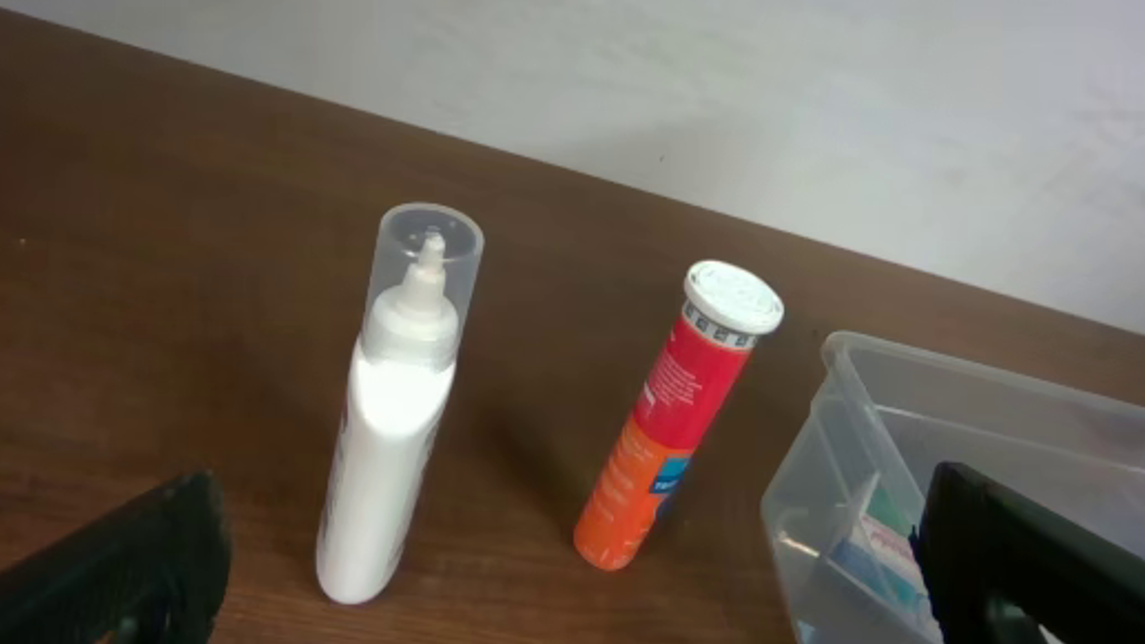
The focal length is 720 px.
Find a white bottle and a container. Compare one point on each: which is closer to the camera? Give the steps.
White bottle: at (432, 240), depth ≈ 20.0 cm
Container: at (915, 408), depth ≈ 32.7 cm
Depths: 20.0 < 32.7
Answer: white bottle
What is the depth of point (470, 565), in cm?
27.8
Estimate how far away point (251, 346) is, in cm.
33.7
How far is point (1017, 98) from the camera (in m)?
0.62
